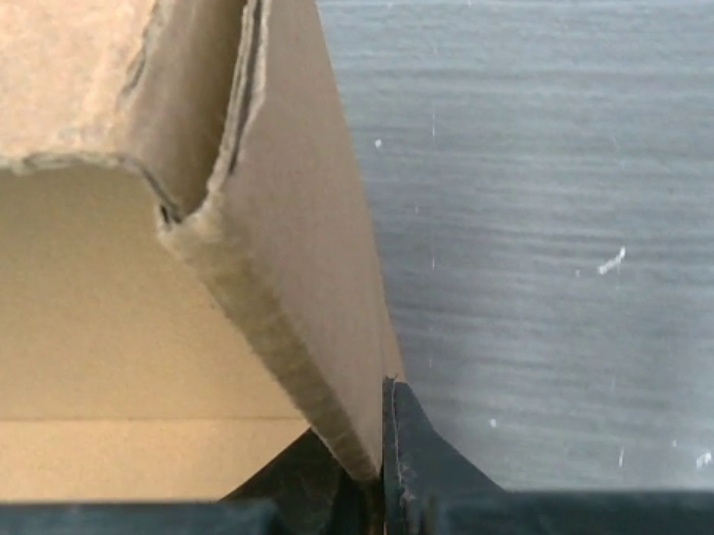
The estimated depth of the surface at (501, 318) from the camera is 8.7 inches.
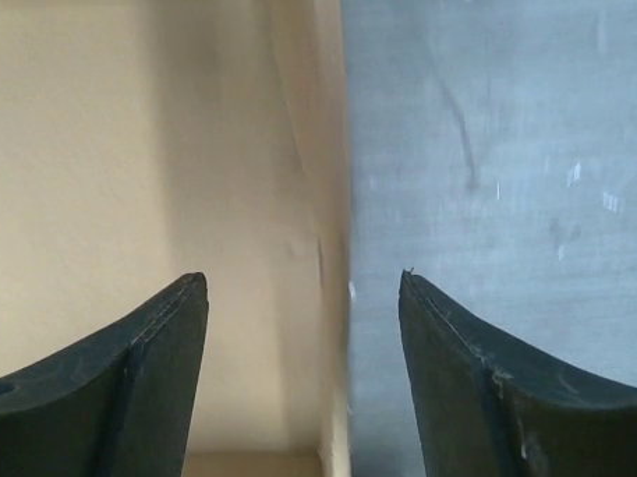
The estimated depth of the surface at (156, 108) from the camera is 6.9 inches.
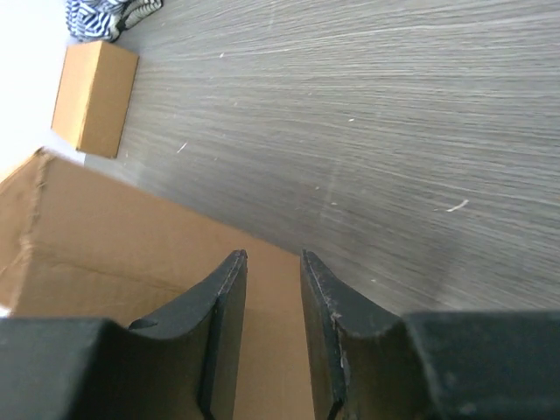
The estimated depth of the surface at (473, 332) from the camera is 1.3 inches.
